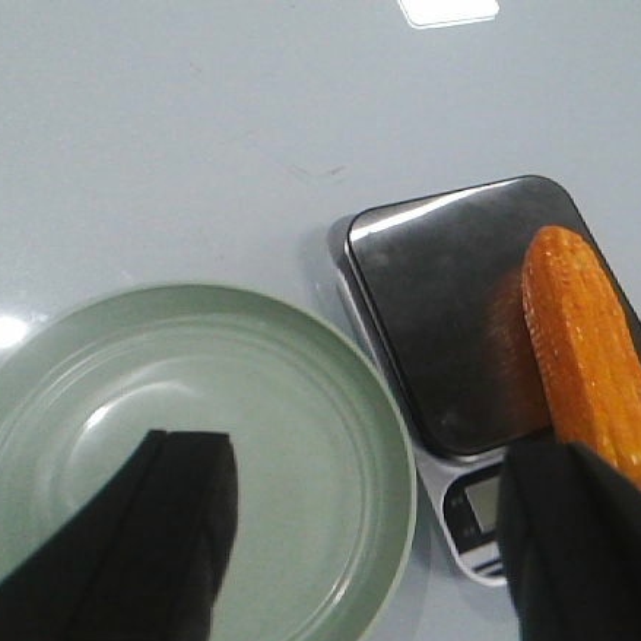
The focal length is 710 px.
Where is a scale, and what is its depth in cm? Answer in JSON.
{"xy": [430, 263], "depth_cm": 36.4}
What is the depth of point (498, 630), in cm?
33.2
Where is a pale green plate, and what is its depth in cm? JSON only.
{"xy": [238, 364], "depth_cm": 35.0}
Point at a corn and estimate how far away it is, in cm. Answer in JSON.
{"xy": [599, 393], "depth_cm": 31.1}
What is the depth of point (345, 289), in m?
0.369
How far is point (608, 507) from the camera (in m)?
0.094
